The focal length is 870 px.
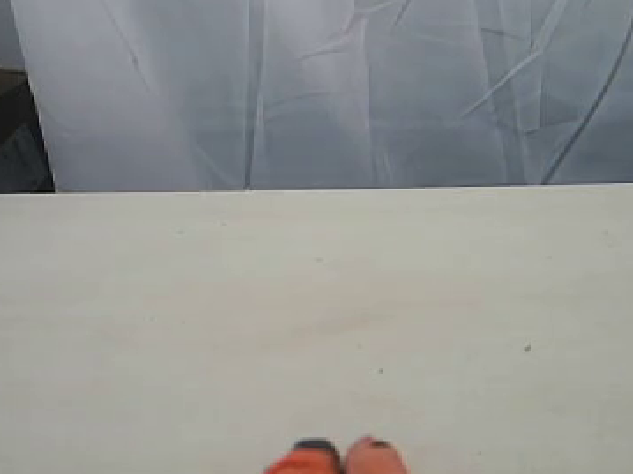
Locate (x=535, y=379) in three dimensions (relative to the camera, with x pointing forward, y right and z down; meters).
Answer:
(0.457, 0.116, 0.076)

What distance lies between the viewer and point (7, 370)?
48.7cm

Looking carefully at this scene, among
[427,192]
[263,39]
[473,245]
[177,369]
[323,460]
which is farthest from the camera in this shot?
[263,39]

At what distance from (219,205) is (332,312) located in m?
0.190

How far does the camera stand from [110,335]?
1.693ft

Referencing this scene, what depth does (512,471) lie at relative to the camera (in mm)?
394

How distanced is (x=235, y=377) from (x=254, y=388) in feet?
0.049

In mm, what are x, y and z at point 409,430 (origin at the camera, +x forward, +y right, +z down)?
(423, 46, 96)

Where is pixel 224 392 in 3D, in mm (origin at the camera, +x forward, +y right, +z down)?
(459, -49, 82)

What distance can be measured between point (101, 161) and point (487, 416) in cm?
52.1

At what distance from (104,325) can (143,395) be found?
0.267 ft

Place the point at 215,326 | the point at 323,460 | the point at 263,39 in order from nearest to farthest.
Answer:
the point at 323,460 → the point at 215,326 → the point at 263,39

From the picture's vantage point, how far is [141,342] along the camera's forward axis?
0.507 m

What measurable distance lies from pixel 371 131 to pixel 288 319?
343 millimetres

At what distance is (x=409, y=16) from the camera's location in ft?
2.547

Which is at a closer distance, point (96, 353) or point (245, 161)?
point (96, 353)

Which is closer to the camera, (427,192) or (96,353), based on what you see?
(96,353)

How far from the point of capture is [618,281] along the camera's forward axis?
0.547 m

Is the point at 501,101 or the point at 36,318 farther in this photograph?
the point at 501,101

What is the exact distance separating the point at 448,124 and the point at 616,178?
17.2 centimetres

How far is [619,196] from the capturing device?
2.180 feet

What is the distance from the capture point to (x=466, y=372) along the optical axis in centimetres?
46.5

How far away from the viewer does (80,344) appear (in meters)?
0.508
